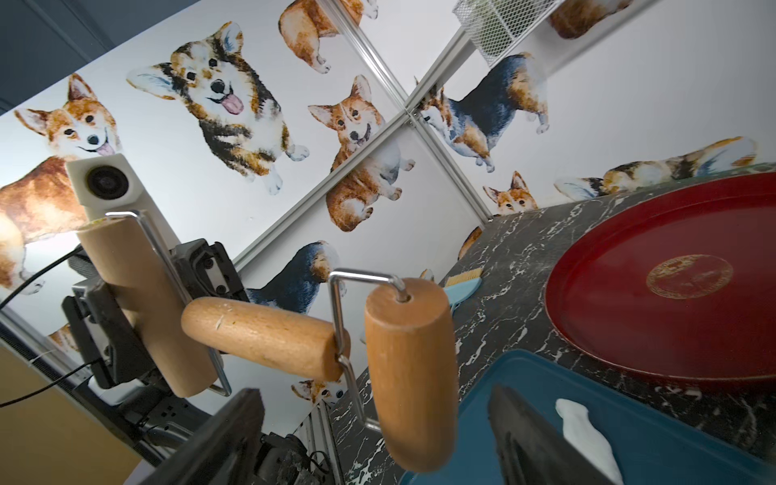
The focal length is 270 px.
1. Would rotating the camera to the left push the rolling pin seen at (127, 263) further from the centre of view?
no
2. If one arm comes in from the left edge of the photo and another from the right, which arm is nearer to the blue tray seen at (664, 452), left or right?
right
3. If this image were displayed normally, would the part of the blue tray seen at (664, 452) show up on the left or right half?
right
